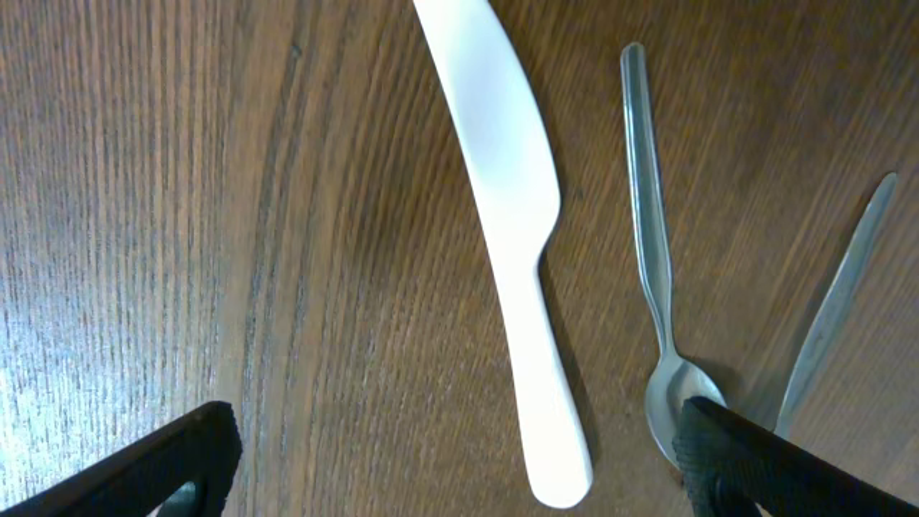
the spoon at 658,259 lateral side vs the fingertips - right
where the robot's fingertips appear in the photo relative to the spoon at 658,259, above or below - below
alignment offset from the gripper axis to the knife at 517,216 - 1.6 cm to the right, 2.7 cm up
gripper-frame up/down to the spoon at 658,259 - 1.0 cm up
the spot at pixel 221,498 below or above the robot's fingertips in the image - below
